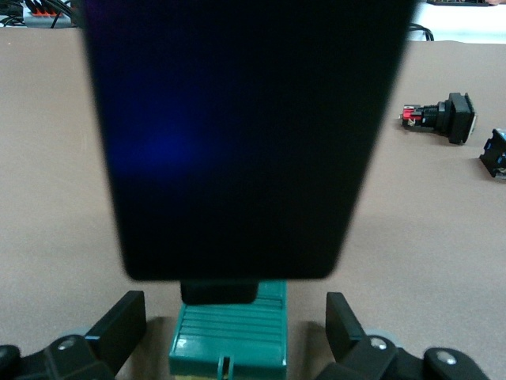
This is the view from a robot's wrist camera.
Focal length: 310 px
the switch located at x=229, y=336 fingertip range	0.052 m
